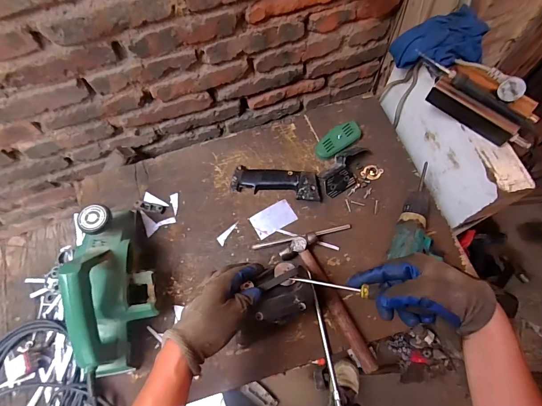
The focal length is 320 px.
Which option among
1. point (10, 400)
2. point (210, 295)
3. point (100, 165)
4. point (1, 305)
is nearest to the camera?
point (210, 295)

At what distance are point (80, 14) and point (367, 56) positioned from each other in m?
0.684

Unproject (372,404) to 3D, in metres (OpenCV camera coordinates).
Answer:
(0.378, 0.751, 1.193)

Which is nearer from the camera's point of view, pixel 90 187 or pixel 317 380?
pixel 90 187

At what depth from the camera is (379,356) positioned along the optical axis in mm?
1227

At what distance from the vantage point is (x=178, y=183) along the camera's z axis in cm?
67.0

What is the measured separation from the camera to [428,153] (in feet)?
2.141

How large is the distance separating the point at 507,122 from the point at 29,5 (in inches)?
30.50

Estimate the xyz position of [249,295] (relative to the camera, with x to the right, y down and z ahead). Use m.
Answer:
(-0.028, 0.122, 0.422)

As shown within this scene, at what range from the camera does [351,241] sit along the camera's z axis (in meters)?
0.592

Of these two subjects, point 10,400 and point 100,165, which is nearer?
point 10,400

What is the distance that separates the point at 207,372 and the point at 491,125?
613mm

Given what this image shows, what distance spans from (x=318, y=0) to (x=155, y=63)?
0.369m

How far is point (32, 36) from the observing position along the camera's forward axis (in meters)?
0.555

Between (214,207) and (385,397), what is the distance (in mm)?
1056

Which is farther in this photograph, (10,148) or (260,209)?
(10,148)

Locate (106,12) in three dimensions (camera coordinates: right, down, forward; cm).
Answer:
(-28.5, -33.0, 55.5)

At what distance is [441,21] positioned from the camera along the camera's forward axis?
0.566m

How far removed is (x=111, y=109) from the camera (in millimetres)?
741

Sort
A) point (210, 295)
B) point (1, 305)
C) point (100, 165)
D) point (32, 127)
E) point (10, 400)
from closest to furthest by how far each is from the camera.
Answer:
1. point (210, 295)
2. point (10, 400)
3. point (1, 305)
4. point (32, 127)
5. point (100, 165)

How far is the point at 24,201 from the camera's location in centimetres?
94.0

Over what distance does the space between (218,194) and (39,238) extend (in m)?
0.375

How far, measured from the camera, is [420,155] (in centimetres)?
68.3
